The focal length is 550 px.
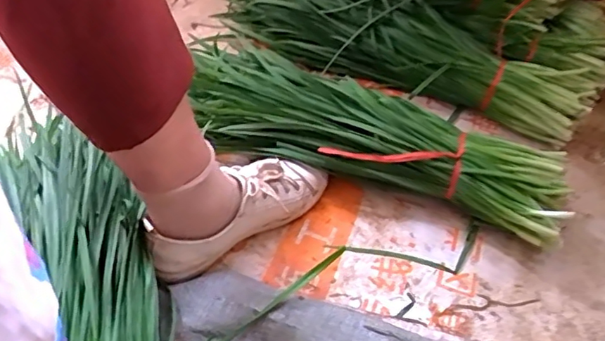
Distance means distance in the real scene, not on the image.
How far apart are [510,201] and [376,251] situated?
160 millimetres

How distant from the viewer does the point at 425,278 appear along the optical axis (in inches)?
23.82

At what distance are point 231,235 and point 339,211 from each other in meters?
0.15

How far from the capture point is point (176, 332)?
533mm

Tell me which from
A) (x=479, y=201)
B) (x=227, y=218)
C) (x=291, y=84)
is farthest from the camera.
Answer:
(x=291, y=84)

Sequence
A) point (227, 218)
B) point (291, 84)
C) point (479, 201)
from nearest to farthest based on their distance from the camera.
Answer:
point (227, 218), point (479, 201), point (291, 84)

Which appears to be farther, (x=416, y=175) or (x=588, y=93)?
(x=588, y=93)

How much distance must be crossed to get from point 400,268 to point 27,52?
42.5 cm

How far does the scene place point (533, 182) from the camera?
61.8cm

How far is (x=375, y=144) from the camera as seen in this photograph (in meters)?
0.64

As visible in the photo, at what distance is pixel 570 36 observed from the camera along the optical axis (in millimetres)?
842

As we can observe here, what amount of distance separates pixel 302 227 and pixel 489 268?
0.22 m

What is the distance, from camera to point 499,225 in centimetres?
64.3

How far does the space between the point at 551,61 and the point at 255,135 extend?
1.521ft

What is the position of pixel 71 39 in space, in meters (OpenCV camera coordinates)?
(-0.153, -0.086, 0.365)

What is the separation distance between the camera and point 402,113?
667 mm

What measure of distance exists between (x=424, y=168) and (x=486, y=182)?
0.233 ft

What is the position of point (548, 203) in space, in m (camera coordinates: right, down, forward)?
(0.276, 0.038, 0.620)

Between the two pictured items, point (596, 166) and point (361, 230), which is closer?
point (361, 230)

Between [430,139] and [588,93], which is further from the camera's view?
[588,93]

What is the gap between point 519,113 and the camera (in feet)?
2.48

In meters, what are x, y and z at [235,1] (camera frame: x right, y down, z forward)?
(-0.108, -0.271, 0.887)

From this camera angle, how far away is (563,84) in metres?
0.75
